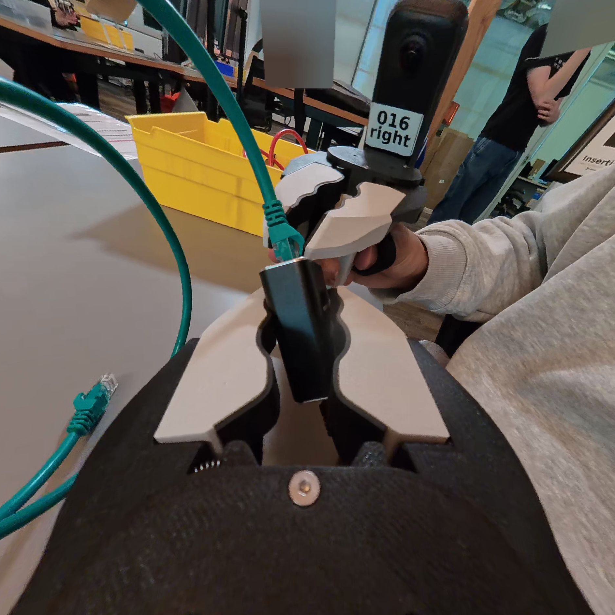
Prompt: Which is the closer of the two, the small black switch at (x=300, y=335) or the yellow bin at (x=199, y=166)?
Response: the small black switch

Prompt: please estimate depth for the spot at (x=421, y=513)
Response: 0.046 metres

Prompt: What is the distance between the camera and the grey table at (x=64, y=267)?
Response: 0.251 metres

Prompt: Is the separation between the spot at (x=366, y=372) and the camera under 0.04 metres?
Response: no

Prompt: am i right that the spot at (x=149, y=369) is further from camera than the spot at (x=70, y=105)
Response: no

